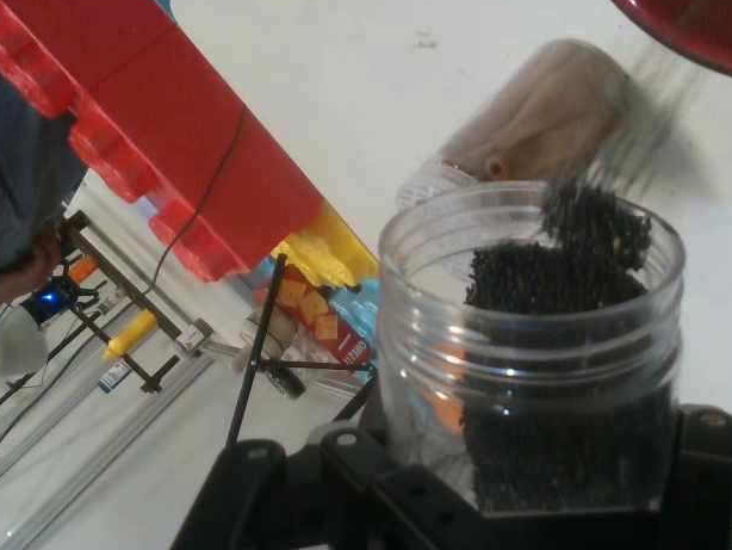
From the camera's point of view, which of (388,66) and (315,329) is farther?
(315,329)

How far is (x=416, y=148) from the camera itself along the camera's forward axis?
1.780 feet

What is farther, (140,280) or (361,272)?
(140,280)

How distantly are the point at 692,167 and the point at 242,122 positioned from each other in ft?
2.19

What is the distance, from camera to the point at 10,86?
102.5 cm

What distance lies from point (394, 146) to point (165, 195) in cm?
46.9

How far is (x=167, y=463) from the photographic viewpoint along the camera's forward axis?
7.226ft

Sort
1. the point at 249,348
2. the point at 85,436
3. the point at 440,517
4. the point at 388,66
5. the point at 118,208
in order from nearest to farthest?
1. the point at 440,517
2. the point at 388,66
3. the point at 249,348
4. the point at 118,208
5. the point at 85,436

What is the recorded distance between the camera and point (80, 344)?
8.607 feet

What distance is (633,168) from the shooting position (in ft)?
1.32

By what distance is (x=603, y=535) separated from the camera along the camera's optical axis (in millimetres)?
115

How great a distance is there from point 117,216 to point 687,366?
1438 mm

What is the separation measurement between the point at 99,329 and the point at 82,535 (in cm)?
67.0

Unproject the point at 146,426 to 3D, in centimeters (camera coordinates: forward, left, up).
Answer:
(253.4, 76.5, -52.8)

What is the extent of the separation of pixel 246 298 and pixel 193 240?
0.46m

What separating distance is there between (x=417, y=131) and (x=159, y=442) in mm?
2086

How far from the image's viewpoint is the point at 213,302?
1616 mm

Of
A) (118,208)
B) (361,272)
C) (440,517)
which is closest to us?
(440,517)

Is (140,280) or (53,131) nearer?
(53,131)

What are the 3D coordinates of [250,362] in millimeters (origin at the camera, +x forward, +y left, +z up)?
(1108, 176, -134)

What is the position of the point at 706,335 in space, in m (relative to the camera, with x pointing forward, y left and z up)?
(0.464, -0.217, -0.039)

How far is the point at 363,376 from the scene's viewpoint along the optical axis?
1300 millimetres

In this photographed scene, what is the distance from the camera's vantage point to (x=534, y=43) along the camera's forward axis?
387 mm
